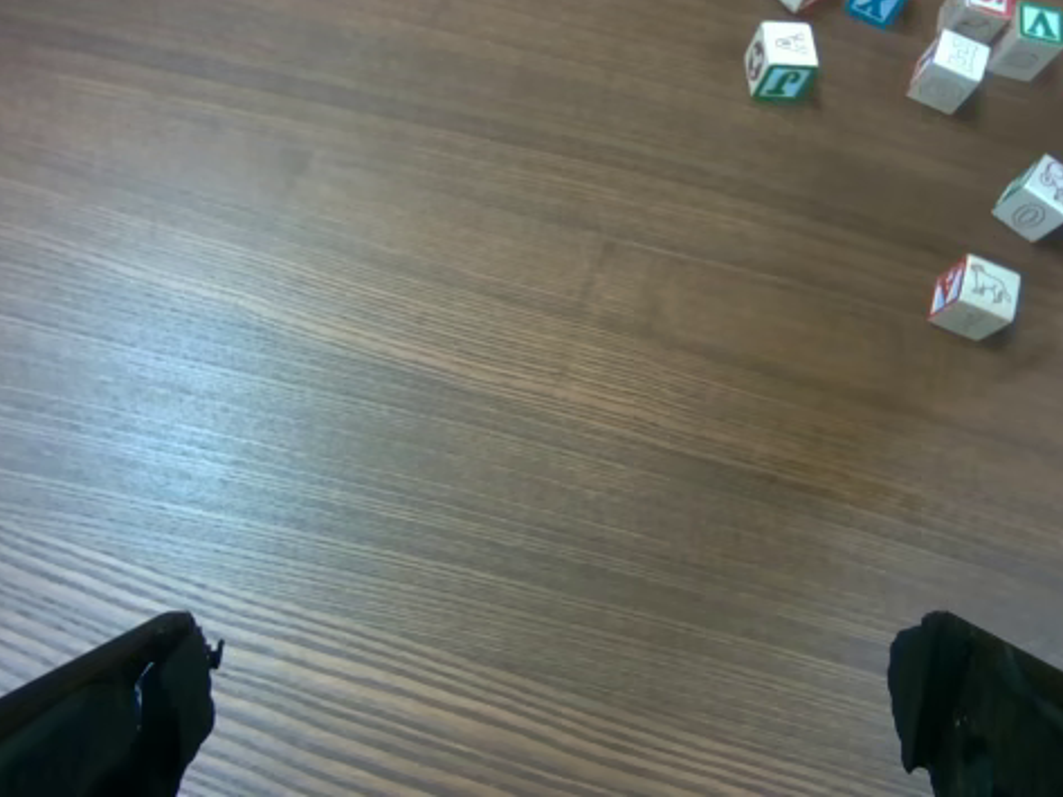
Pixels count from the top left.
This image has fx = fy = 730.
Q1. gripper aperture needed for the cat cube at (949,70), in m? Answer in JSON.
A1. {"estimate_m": 0.035}

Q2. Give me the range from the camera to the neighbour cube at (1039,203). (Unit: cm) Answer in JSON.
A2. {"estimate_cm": 40.3}

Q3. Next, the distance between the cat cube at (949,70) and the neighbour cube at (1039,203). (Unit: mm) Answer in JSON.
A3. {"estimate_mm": 95}

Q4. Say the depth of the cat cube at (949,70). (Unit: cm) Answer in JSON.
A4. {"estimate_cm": 42.5}

